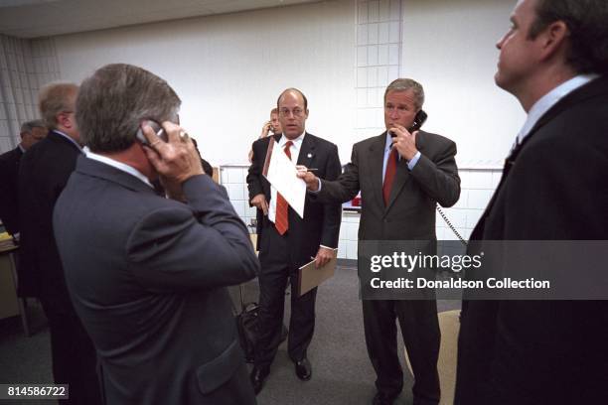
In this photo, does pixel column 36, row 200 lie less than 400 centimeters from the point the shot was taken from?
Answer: yes
